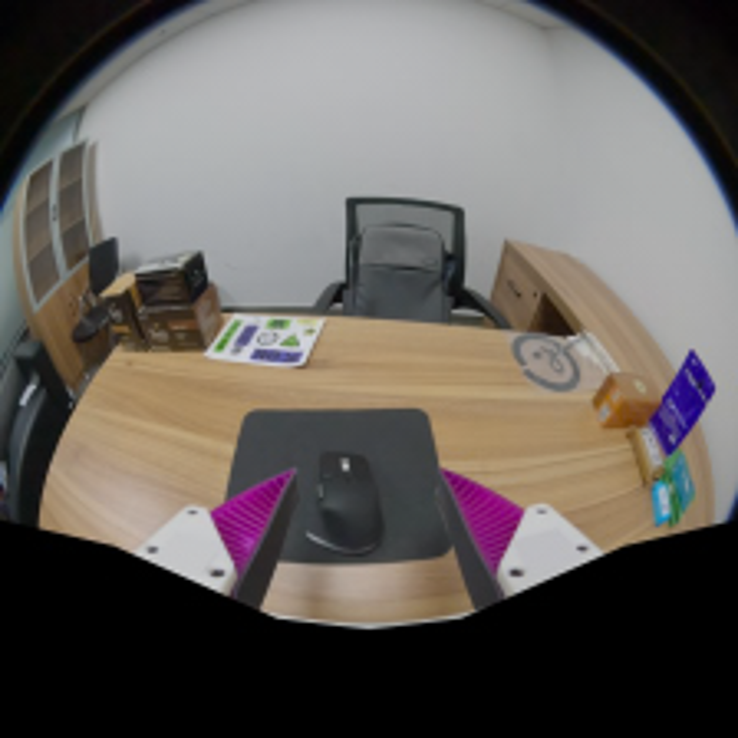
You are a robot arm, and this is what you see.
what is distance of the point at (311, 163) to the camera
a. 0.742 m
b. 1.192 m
b
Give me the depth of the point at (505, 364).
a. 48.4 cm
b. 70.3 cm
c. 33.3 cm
a
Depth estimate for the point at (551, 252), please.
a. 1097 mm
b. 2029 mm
a
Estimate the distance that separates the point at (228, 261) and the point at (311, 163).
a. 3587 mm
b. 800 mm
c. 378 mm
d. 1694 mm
b
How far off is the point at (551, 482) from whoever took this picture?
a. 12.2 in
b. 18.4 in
a
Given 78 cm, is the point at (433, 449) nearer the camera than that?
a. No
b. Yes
b
